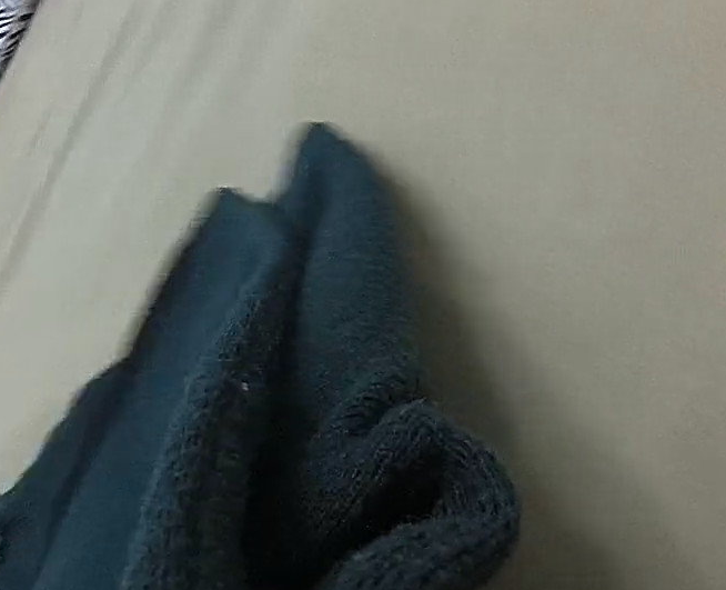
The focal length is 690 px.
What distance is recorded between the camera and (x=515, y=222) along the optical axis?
156 mm

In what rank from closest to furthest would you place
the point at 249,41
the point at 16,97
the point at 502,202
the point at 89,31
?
the point at 502,202 < the point at 249,41 < the point at 89,31 < the point at 16,97

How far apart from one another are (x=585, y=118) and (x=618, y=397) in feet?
0.222

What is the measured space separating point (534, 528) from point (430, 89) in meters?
0.128

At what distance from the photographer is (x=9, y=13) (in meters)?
1.022

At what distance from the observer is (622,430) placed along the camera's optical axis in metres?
0.118

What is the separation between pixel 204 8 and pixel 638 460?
1.133ft

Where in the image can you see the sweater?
[255,568]

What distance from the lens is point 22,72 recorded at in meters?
0.867

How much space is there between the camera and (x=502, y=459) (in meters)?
0.133

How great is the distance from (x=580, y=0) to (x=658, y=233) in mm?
77

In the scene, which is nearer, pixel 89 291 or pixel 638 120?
pixel 638 120

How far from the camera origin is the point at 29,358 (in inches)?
13.81

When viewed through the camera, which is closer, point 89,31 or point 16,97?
point 89,31

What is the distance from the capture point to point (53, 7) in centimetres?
89.7

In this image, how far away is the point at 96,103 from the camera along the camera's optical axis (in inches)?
18.22

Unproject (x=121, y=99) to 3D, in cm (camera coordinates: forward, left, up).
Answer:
(41.4, 14.8, 12.8)

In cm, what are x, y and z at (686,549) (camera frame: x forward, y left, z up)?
(10.0, -5.4, -3.9)
